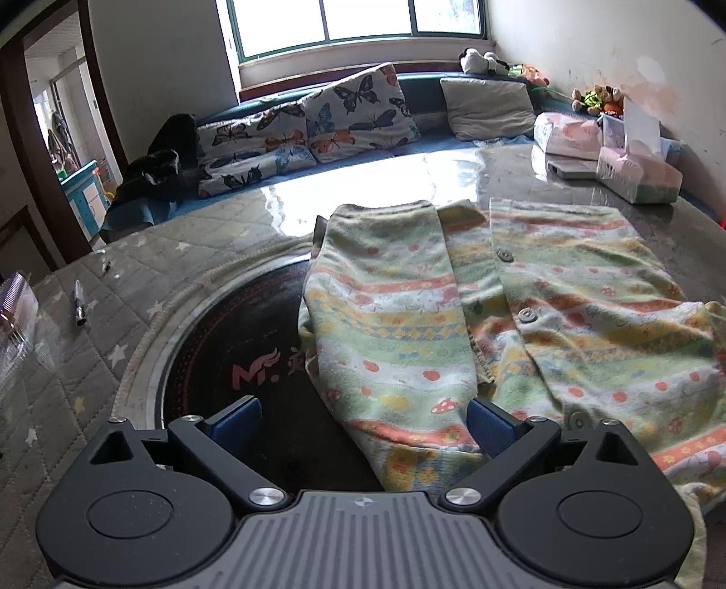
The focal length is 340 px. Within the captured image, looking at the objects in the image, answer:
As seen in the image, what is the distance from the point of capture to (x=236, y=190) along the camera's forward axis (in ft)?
4.68

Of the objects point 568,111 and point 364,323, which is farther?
point 568,111

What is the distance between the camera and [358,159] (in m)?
1.50

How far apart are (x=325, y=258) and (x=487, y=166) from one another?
0.31m

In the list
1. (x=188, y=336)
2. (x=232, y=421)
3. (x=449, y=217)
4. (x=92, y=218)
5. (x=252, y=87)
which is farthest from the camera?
(x=92, y=218)

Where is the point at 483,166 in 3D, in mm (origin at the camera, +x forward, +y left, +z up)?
(429, -166, 217)

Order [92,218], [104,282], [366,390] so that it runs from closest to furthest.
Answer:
[366,390] → [104,282] → [92,218]

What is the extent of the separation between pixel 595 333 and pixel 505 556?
7.70 inches

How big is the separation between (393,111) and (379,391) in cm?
181.6

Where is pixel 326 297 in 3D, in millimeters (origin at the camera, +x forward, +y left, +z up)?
(221, 26, 13)

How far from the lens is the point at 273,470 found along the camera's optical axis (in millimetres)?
166

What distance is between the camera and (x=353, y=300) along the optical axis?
23.5 centimetres

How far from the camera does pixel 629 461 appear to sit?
0.209 ft

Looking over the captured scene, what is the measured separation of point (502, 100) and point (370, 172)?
1.77 metres

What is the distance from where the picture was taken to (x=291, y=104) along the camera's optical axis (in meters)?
1.47

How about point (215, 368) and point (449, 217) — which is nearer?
point (215, 368)

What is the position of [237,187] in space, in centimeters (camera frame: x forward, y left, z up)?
(144.2, 61.5, 62.2)

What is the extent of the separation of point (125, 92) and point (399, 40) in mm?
1958

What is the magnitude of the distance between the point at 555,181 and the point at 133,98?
7.022ft

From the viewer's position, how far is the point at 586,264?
245 millimetres

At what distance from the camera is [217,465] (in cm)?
7.1

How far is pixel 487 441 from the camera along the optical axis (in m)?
0.12

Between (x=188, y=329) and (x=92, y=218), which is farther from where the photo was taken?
(x=92, y=218)
